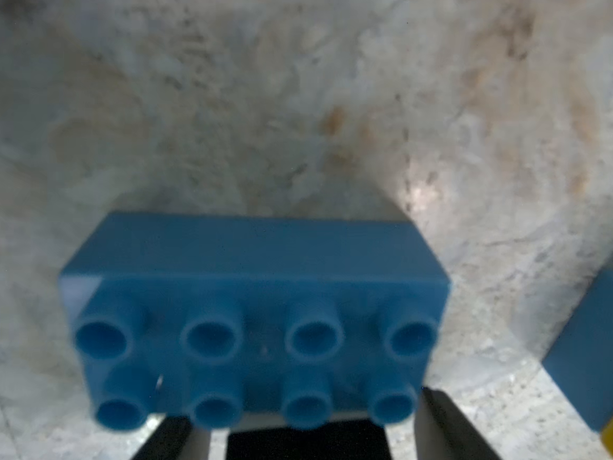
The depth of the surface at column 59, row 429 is ten centimetres.
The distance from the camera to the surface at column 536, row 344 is ten centimetres.
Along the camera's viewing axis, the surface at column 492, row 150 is seven centimetres out.
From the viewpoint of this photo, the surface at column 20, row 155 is six centimetres away.
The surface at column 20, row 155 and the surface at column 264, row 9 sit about five centimetres from each other.
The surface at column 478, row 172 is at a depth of seven centimetres.
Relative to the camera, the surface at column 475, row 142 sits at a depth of seven centimetres.
